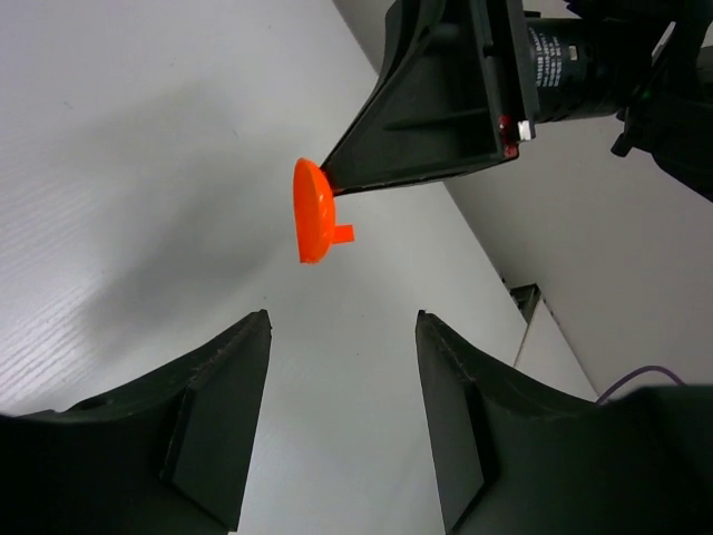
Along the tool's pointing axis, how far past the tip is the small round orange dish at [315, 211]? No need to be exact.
roughly 0.05 meters
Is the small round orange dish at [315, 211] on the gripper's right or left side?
left
